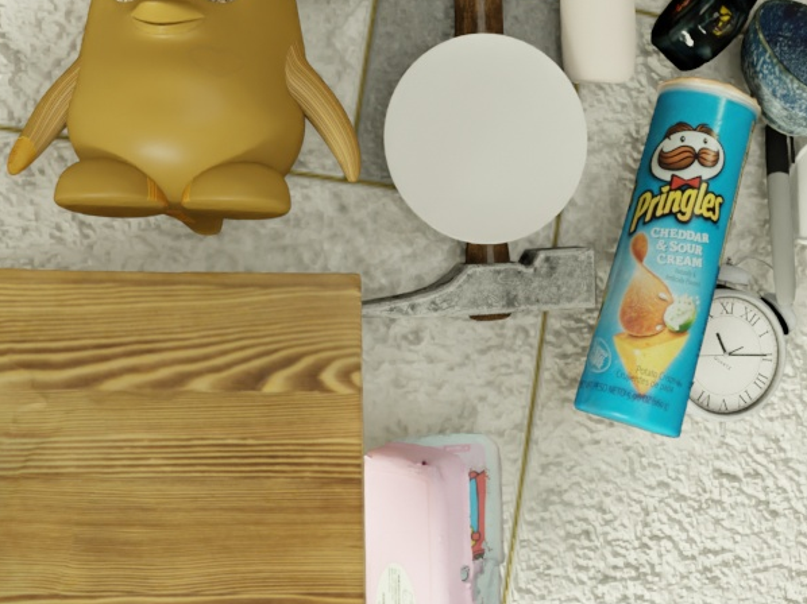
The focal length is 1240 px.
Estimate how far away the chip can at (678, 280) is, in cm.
81.7
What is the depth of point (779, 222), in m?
0.866
